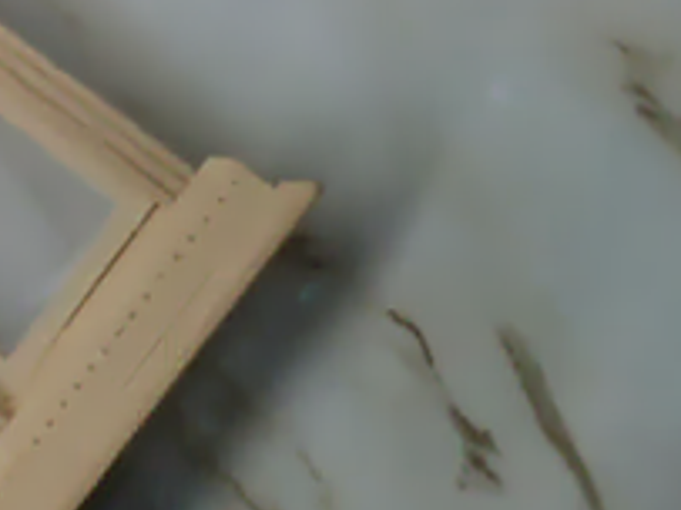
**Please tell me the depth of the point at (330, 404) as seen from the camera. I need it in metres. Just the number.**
0.31

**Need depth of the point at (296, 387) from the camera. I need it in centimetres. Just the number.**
31

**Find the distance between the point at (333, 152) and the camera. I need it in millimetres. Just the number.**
303

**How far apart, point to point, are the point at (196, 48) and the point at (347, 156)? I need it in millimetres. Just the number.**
37

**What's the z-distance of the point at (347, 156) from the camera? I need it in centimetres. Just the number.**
30

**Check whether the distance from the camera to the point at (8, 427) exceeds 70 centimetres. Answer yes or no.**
no

